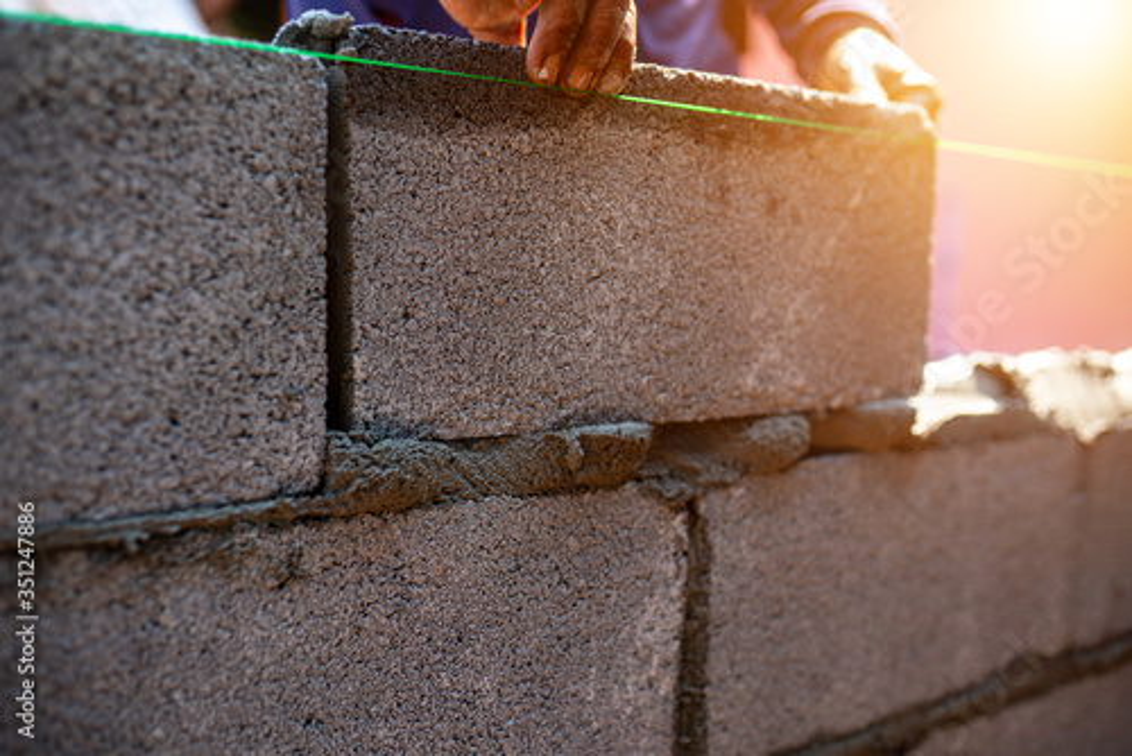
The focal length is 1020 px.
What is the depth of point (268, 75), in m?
0.483
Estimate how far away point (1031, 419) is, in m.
0.864
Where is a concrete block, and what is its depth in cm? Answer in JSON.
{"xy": [623, 245], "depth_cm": 59.3}
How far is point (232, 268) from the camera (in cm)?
48.2
